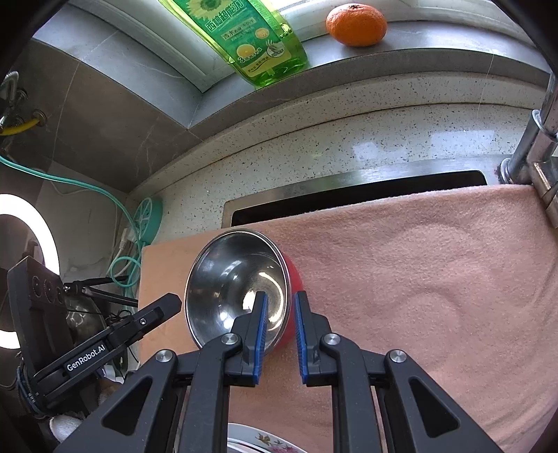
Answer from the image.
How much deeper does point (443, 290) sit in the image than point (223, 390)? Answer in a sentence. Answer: Behind point (223, 390), at a greater camera distance, sits point (443, 290), by 7.5 cm.
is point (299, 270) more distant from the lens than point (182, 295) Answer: No.
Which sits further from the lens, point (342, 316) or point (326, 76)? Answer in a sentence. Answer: Between point (326, 76) and point (342, 316), the one lying at greater depth is point (326, 76).
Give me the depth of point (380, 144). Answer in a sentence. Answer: The photo places point (380, 144) at a depth of 22.3 cm.
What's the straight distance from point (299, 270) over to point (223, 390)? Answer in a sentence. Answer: The 3D distance between point (299, 270) and point (223, 390) comes to 14.9 cm.
